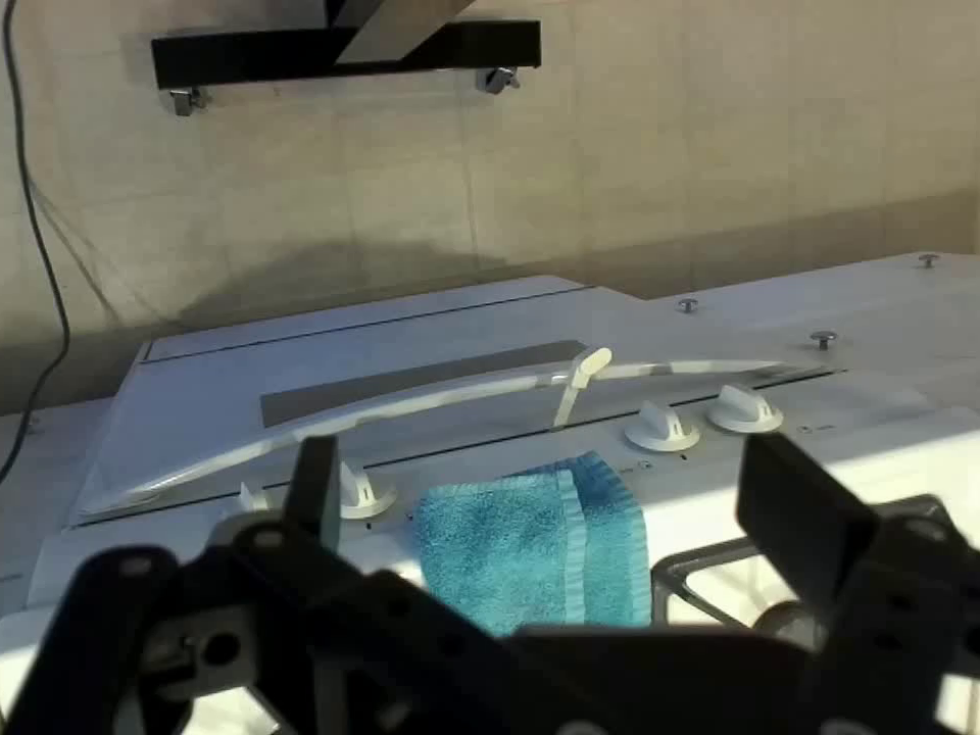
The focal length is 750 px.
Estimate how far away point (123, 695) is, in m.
0.08
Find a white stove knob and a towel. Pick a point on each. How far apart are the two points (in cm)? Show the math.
White stove knob: at (656, 430), depth ≈ 60.1 cm
Towel: at (530, 537), depth ≈ 51.3 cm
Gap in the image plane ≈ 13.4 cm
Depth gap = 60.1 − 51.3 = 8.8 cm
Straight-line distance = √(gap in the image plane² + depth gap²) = √(13.4² + 8.8²) = 16.0 cm
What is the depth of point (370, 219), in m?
1.40
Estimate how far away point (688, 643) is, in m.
0.09
